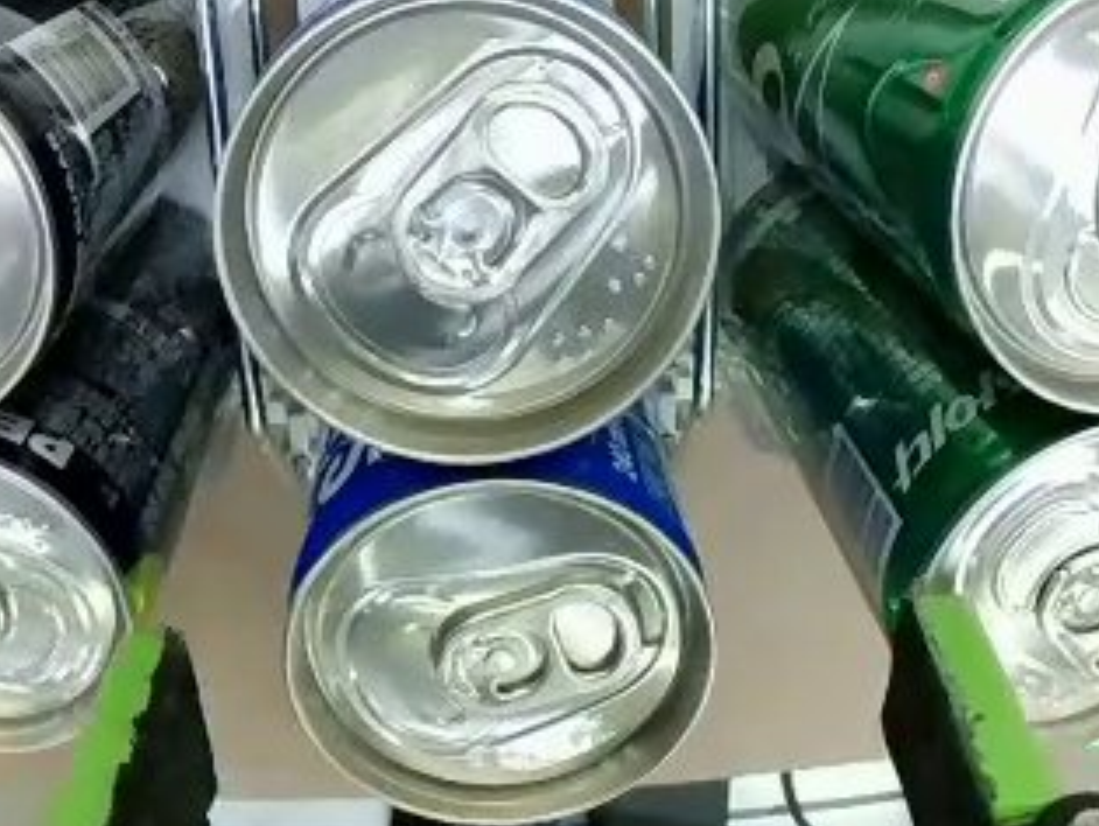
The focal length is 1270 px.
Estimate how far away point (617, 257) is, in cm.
12.5
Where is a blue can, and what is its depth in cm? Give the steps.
Pixel: (502, 624)
Endpoints: (289, 642), (707, 607)
Size in the image = sqrt((707 - 289)**2 + (642 - 607)**2) = 419 px
Actual size ~ 4.9 cm
Depth = focal length * actual size / size in the image = 1270 * 4.9 / 419 = 14.9 cm
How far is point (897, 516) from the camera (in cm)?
15.1
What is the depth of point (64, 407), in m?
0.171
